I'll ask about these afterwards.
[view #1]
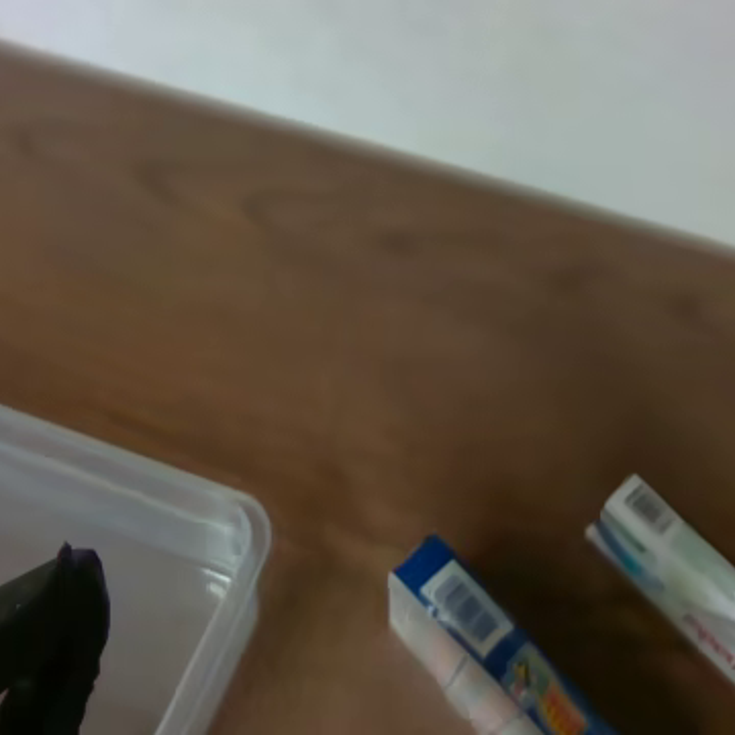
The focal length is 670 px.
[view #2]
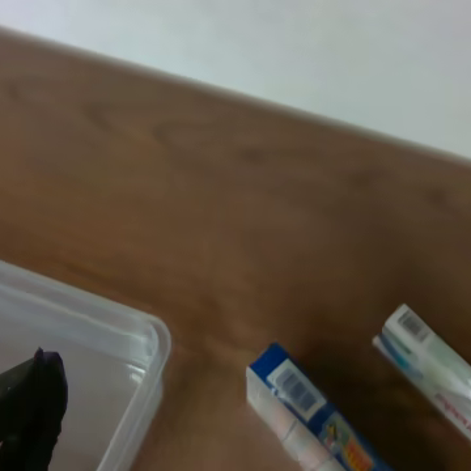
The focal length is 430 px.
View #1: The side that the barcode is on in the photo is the right.
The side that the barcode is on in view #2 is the right.
